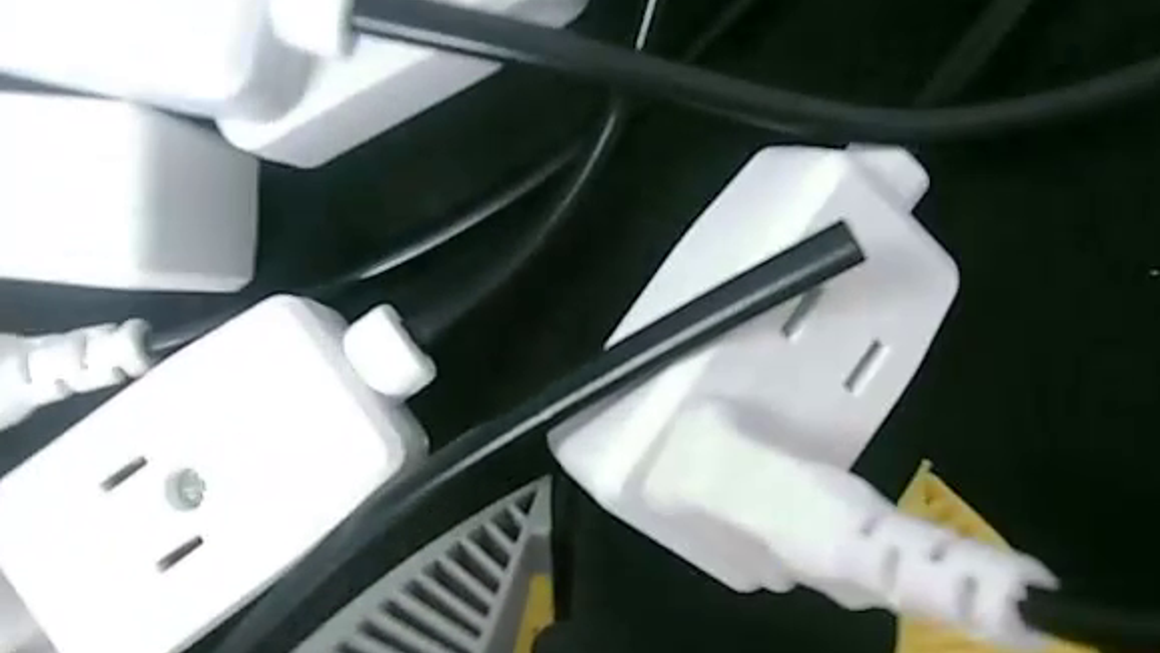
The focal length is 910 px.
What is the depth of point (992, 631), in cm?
8.7
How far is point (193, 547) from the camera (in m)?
0.117
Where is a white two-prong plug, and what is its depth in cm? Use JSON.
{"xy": [724, 457], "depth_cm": 9.7}
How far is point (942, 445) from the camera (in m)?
0.131
